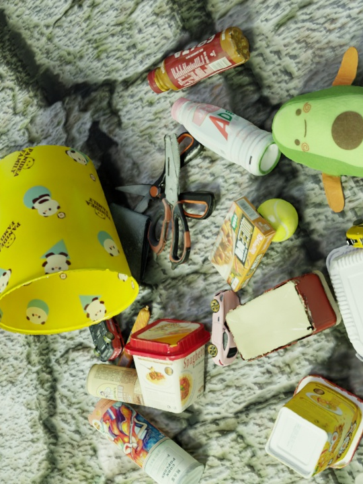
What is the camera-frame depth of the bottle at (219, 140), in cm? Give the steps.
Edge pixels: (173, 103), (277, 163)
Actual span parallel to the image plane ≈ 18.8 cm
Apparent span = √((277 − 173)² + (163 − 103)²) = 120 px
Focal length ≈ 620 px
Depth = focal length × actual span / apparent span = 620 × 18.8 / 120 = 97.1 cm
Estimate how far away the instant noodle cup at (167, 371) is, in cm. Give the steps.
Edge pixels: (167, 318), (167, 411)
Actual span parallel to the image plane ≈ 15.3 cm
Apparent span = 411 − 318 = 93 px
Depth = focal length × actual span / apparent span = 620 × 15.3 / 93 = 102.0 cm
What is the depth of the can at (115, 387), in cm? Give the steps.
Edge pixels: (86, 378), (140, 387)
Actual span parallel to the image plane ≈ 9.5 cm
Apparent span = √((140 − 86)² + (387 − 378)²) = 55 px
Depth = focal length × actual span / apparent span = 620 × 9.5 / 55 = 107.1 cm
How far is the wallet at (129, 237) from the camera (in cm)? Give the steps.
Edge pixels: (113, 203), (141, 282)
Actual span parallel to the image plane ≈ 14.9 cm
Apparent span = √((141 − 113)² + (282 − 203)²) = 84 px
Depth = focal length × actual span / apparent span = 620 × 14.9 / 84 = 110.0 cm
